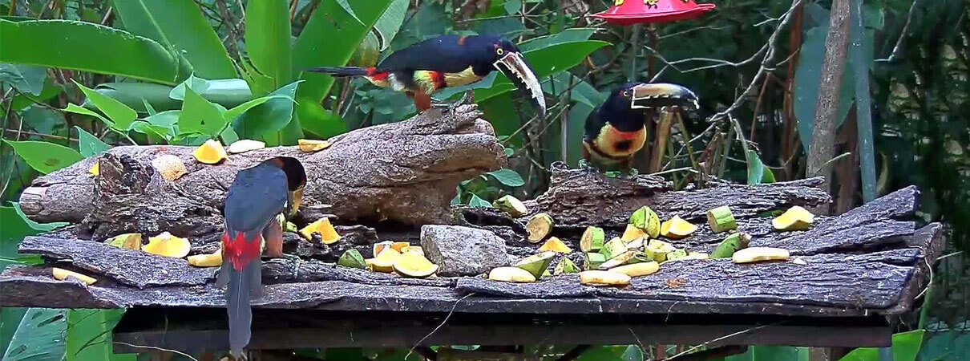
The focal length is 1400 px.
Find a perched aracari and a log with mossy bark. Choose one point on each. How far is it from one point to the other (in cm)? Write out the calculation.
Perched aracari: pixel (448, 68), depth ≈ 228.1 cm
Log with mossy bark: pixel (335, 180), depth ≈ 214.3 cm
Offset across the image ≈ 24.8 cm
Depth offset = 228.1 − 214.3 = 13.8 cm
Straight-line distance = √(offset across the image² + depth offset²) = √(24.8² + 13.8²) = 28.4 cm
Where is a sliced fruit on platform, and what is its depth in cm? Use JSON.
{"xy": [760, 254], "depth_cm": 180.0}
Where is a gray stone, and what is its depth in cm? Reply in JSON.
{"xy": [462, 249], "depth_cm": 188.4}
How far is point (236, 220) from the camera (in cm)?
177.2
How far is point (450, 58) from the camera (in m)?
2.277
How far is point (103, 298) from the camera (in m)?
1.639
